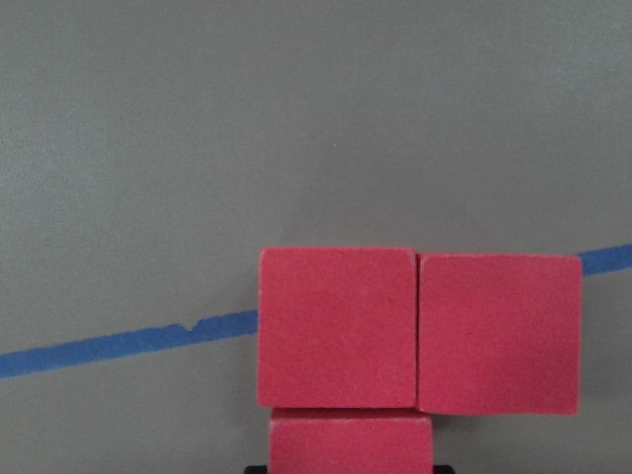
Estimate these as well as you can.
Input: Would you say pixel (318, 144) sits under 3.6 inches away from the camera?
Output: no
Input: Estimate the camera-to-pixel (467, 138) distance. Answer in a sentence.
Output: The camera sees pixel (467, 138) at a depth of 7.7 inches.
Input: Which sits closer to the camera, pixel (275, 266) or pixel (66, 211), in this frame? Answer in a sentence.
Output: Between pixel (275, 266) and pixel (66, 211), the lens is nearest to pixel (275, 266).
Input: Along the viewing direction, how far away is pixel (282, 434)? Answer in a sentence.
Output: Measured from the camera, pixel (282, 434) is 5.6 inches away.
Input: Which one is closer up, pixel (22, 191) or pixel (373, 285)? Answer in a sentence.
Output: When pixel (22, 191) and pixel (373, 285) are compared by distance to the camera, the closer is pixel (373, 285).
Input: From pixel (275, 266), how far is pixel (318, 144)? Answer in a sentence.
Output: The vector from pixel (275, 266) to pixel (318, 144) has a length of 2.9 inches.
